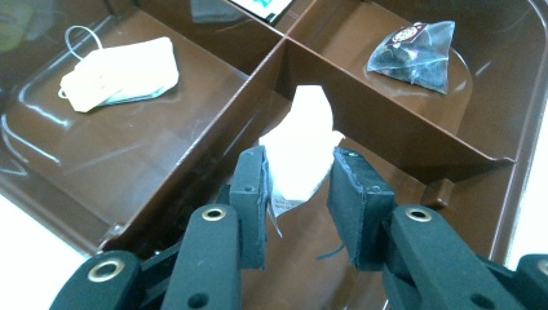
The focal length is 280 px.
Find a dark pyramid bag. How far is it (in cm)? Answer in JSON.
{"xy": [414, 53], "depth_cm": 18.6}
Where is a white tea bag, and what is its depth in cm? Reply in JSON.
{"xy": [303, 150], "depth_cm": 9.9}
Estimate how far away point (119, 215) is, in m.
0.149
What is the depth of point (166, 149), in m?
0.164
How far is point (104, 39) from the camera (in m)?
0.183
